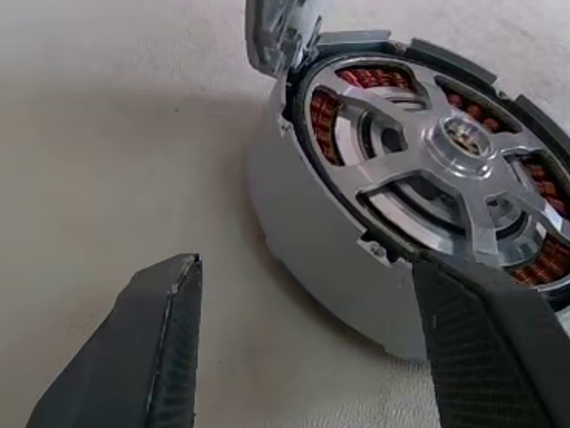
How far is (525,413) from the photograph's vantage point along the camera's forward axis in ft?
0.220

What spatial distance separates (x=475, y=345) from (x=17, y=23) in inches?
5.63

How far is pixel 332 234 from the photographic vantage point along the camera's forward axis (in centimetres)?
12.6

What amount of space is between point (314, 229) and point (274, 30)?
0.043 metres

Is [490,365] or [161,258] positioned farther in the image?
[161,258]

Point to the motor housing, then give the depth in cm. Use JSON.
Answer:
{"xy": [311, 251], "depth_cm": 13.1}

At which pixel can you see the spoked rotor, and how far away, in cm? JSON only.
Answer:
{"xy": [461, 152], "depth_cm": 14.5}

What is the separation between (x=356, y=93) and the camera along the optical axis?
0.494 ft

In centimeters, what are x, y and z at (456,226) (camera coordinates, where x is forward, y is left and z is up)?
(13.7, -3.8, -0.3)

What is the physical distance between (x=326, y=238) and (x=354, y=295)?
13 millimetres

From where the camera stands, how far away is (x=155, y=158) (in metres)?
0.147

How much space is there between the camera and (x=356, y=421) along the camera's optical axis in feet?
0.404

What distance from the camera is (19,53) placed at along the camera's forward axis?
0.500ft

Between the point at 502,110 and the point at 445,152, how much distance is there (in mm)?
40

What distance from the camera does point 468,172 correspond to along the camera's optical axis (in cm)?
14.6

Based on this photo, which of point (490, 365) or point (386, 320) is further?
point (386, 320)

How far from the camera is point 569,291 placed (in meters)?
0.140

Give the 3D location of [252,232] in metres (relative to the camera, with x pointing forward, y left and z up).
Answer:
(0.144, 0.008, -0.005)

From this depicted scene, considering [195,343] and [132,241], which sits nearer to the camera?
[195,343]
